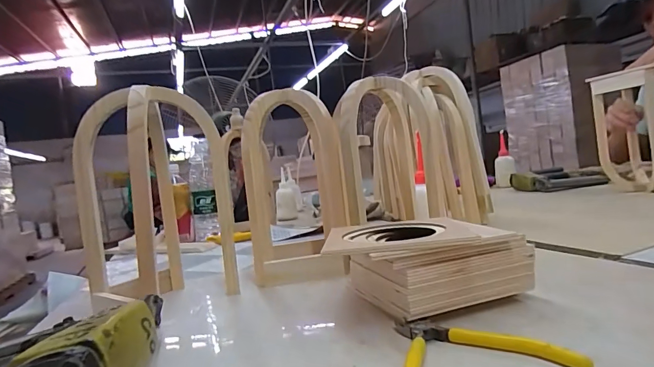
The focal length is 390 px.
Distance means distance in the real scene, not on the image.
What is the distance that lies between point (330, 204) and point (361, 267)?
0.577 feet

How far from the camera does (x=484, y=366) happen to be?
249mm

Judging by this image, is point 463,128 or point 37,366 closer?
point 37,366

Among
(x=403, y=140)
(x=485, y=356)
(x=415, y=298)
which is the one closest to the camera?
(x=485, y=356)

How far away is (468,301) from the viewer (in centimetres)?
31.6

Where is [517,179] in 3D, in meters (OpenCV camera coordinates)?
(0.537, -0.013, 1.090)

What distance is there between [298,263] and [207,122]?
204 millimetres

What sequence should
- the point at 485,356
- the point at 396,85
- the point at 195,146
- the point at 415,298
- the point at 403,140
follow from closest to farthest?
the point at 485,356 < the point at 415,298 < the point at 396,85 < the point at 403,140 < the point at 195,146

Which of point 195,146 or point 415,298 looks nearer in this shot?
point 415,298

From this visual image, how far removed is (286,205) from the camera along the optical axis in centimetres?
117.3

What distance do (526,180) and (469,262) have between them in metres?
0.86

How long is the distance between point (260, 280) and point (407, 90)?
0.30 m

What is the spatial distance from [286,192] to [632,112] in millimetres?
883

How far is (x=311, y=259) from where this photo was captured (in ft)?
1.59

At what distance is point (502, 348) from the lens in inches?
10.13

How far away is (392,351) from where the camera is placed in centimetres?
27.5

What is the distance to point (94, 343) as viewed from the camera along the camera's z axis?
20.6cm

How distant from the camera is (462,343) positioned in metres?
0.27

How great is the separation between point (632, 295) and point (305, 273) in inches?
12.72

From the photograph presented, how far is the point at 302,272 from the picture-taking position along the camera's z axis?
1.565ft

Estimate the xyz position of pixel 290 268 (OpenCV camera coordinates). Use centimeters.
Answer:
(-4.6, 10.6, 47.9)

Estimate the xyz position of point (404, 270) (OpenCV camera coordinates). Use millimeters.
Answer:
(61, 68, 301)

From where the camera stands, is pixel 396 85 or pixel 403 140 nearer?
pixel 396 85
